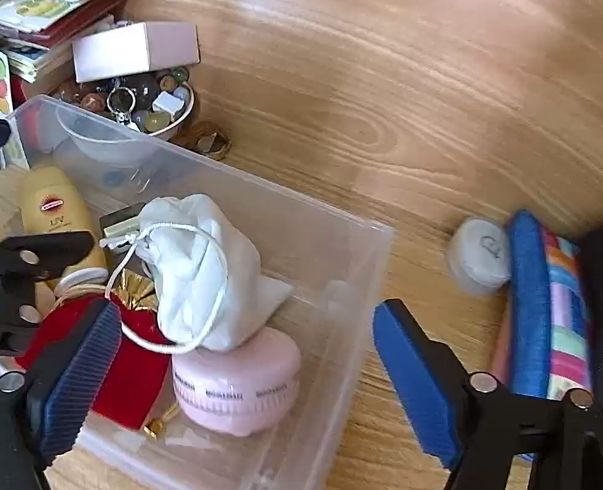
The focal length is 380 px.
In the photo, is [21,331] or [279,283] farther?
[279,283]

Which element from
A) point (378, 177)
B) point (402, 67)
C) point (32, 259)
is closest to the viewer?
point (32, 259)

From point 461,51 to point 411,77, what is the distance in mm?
43

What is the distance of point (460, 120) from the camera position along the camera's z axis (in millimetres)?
261

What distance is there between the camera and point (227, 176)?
0.684 ft

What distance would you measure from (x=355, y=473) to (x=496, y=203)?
0.794ft

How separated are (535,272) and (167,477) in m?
0.27

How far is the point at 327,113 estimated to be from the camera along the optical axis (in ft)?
0.94

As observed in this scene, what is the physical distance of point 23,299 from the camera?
101 mm

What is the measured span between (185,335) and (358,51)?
0.22 meters

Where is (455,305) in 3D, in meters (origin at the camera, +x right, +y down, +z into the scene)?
(0.127, 0.051, 0.291)

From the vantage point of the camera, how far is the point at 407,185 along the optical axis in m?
0.32

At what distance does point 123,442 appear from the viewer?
0.565ft

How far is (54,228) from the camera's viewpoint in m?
0.20

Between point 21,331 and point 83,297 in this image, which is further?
point 83,297

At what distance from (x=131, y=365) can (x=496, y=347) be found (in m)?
0.26

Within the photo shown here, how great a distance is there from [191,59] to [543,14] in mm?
265

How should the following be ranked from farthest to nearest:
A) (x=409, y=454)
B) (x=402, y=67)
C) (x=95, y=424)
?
(x=402, y=67) > (x=409, y=454) > (x=95, y=424)

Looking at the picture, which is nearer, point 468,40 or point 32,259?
point 32,259

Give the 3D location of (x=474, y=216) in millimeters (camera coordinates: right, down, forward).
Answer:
(158, -22, 319)

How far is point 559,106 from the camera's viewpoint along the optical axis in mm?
223

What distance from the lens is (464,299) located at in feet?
0.97

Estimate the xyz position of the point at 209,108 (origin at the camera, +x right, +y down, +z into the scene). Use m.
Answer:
(-0.078, -0.119, 0.308)
